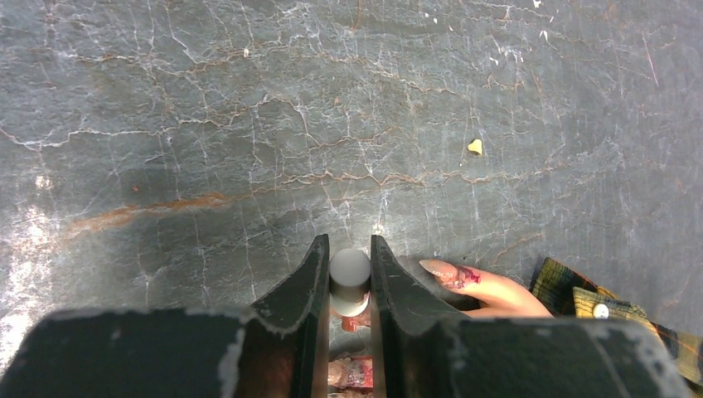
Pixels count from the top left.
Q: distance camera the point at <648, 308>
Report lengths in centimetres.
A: 40.5 centimeters.
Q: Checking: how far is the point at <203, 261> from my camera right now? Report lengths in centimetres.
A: 14.5 centimeters.
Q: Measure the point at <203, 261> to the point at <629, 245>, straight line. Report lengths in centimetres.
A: 41.7 centimeters.
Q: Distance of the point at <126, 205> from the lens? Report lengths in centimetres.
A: 13.0 centimeters.
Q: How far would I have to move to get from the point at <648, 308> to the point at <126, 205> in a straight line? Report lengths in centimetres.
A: 51.4 centimeters.
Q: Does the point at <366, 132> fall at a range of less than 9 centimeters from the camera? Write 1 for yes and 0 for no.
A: 0
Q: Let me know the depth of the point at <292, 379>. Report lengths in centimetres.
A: 5.5 centimeters.
